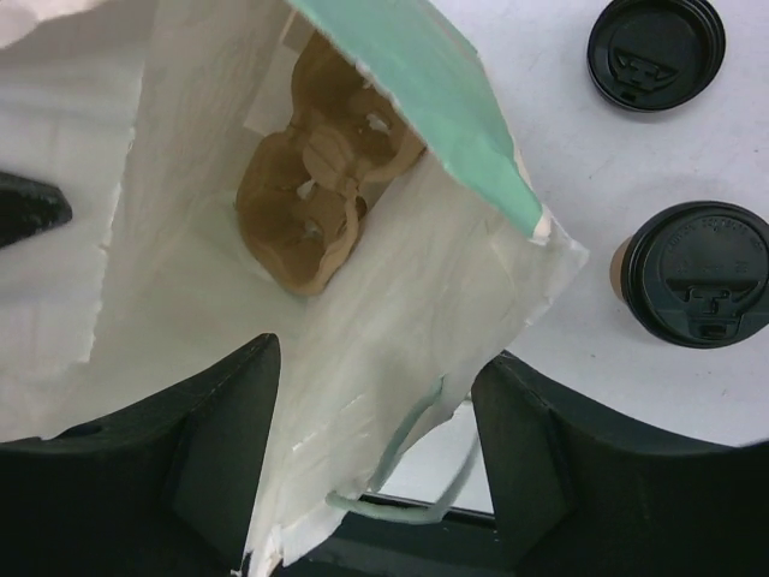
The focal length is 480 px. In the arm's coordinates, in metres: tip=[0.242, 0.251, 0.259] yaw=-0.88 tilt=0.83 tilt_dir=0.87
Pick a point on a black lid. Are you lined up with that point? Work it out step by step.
Black lid: at (655, 51)
Spot straight below the gripper: (435, 294)
Offset right in the picture ~ 0.163 m
Offset up in the picture ~ 0.186 m
Picture right, in the arm's axes = (cos(yaw), sin(yaw)) = (cos(-0.88), sin(-0.88)) = (0.637, -0.771)
Picture up, in the arm's axes = (-sin(yaw), cos(yaw)) = (0.771, 0.637)
Move = offset right * picture right + offset up * picture up = 0.163 * (0.637, -0.771) + 0.186 * (0.771, 0.637) = (0.247, -0.007) m
Target = tip + move = (0.242, 0.251) + (0.247, -0.007) = (0.489, 0.244) m
Distance to move = sqrt(0.247**2 + (-0.007)**2) = 0.247 m
Lined up (within 0.02 m)? 0.247 >= 0.02, so no
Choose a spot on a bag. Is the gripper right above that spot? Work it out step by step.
Bag: at (124, 105)
Spot straight below the gripper: (435, 294)
Offset right in the picture ~ -0.069 m
Offset up in the picture ~ 0.071 m
Picture right, in the arm's axes = (cos(yaw), sin(yaw)) = (cos(-0.88), sin(-0.88)) = (0.637, -0.771)
Picture up, in the arm's axes = (-sin(yaw), cos(yaw)) = (0.771, 0.637)
Move = offset right * picture right + offset up * picture up = -0.069 * (0.637, -0.771) + 0.071 * (0.771, 0.637) = (0.011, 0.098) m
Target = tip + move = (0.242, 0.251) + (0.011, 0.098) = (0.253, 0.349) m
Distance to move = sqrt(0.011**2 + 0.098**2) = 0.099 m
Lined up (within 0.02 m)? 0.099 >= 0.02, so no
